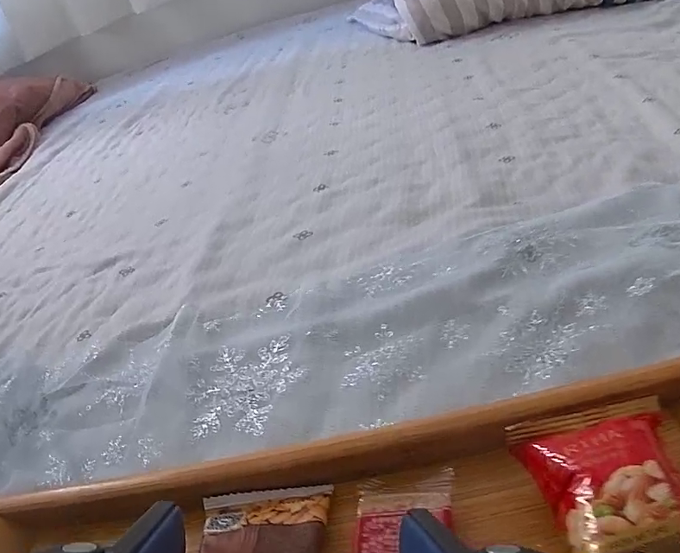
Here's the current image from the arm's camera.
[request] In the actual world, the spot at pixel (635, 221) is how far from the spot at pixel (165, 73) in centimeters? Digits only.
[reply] 110.7
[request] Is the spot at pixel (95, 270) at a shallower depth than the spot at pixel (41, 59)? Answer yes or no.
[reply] yes
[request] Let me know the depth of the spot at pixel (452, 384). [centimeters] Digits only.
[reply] 28.7
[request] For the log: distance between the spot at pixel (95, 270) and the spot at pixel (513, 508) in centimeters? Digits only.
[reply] 41.4
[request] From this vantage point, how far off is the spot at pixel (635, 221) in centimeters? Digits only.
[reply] 35.7
